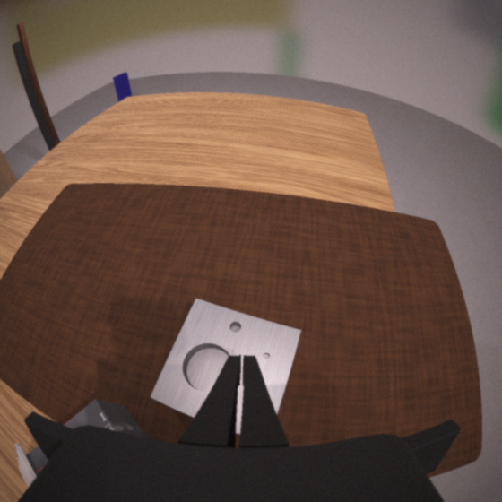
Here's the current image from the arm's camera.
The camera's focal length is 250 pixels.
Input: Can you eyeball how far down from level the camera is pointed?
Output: Approximately 52°.
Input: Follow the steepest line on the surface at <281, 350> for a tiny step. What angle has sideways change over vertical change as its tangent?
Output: Approximately 90°.
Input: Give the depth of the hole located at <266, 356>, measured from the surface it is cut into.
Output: Approximately 3 mm.
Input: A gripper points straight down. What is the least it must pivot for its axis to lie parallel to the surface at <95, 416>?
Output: Approximately 90°.
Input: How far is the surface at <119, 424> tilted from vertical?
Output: Approximately 0°.
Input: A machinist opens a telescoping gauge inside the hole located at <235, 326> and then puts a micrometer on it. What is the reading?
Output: Approximately 8 mm.
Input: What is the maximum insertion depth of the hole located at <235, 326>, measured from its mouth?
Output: Approximately 8 mm.
